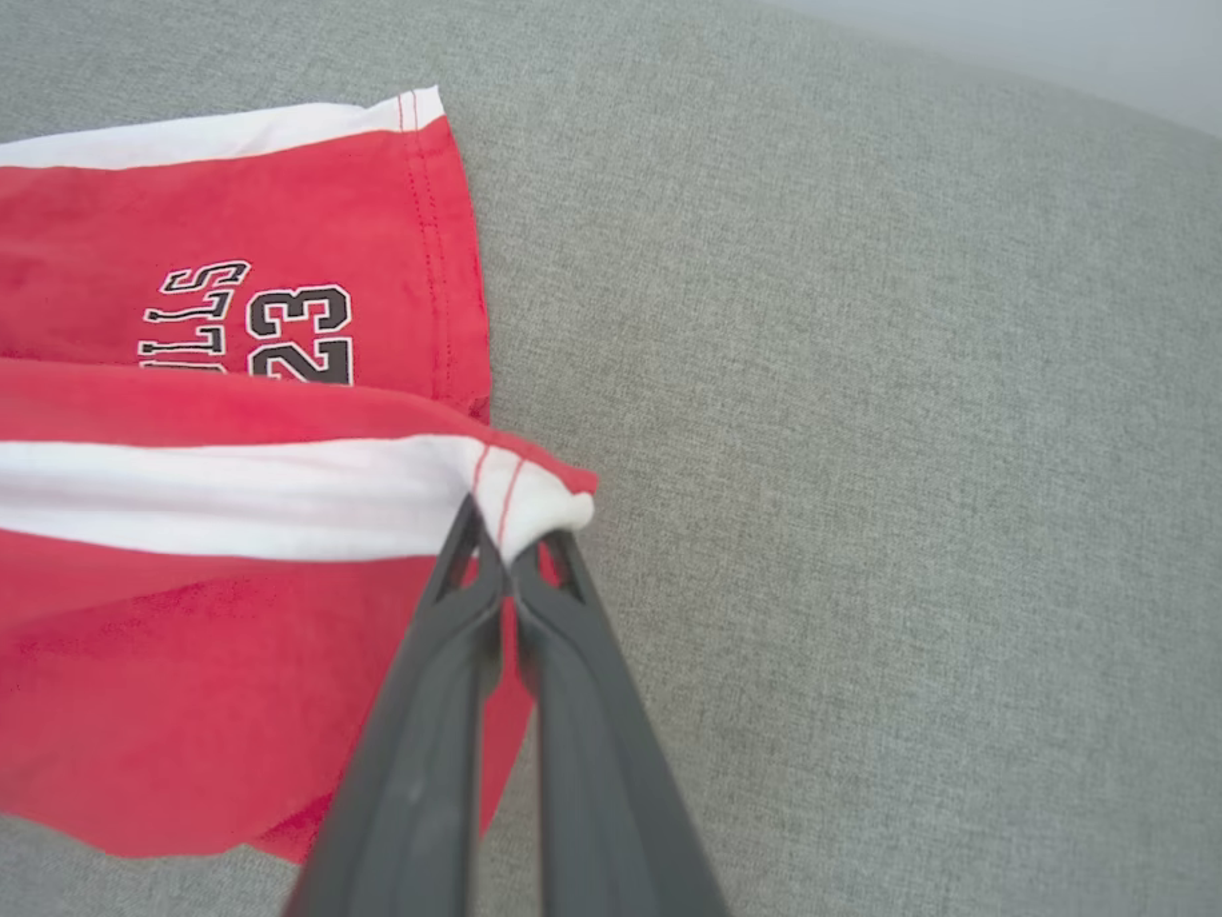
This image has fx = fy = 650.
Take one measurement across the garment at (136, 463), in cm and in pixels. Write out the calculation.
Real size: about 23.5 cm
Opposite edges: (136, 127), (136, 853)
Apparent size = 853 - 127 = 726 px
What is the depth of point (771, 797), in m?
0.182
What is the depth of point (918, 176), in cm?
24.1
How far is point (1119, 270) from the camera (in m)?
0.235
